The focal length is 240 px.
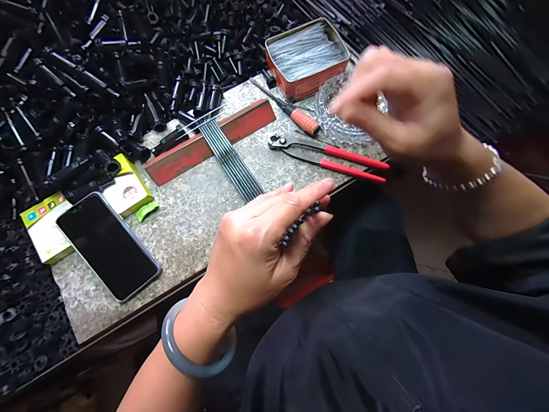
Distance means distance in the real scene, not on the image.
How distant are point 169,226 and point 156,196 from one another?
0.183 feet

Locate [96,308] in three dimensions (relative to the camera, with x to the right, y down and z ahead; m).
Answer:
(-0.263, 0.152, 0.358)

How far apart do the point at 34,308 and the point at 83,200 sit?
0.599 feet

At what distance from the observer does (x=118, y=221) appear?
362 millimetres

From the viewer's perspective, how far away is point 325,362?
10.38 inches

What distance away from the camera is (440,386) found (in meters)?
0.199

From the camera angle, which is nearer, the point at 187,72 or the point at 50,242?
the point at 50,242

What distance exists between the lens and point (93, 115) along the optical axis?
1.309ft

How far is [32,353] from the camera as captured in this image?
35.2cm

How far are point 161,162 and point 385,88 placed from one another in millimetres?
342

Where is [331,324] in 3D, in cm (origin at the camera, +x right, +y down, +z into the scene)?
(8.2, 17.1, 35.0)

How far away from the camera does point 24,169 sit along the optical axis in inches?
14.65

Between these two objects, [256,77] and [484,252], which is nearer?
[484,252]

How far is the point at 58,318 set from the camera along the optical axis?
1.215ft

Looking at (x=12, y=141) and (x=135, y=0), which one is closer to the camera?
(x=12, y=141)

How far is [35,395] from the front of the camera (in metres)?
0.847

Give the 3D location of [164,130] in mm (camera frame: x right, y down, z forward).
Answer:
(-194, -133, 428)

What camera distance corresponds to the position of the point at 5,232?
399 mm

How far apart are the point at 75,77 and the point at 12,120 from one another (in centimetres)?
11.0

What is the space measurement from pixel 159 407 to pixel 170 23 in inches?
21.96

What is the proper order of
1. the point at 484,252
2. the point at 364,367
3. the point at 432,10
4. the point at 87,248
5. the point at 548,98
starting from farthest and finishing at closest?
the point at 432,10, the point at 548,98, the point at 87,248, the point at 484,252, the point at 364,367

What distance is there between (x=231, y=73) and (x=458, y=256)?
47.1cm

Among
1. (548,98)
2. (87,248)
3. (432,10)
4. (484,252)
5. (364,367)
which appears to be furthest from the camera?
(432,10)
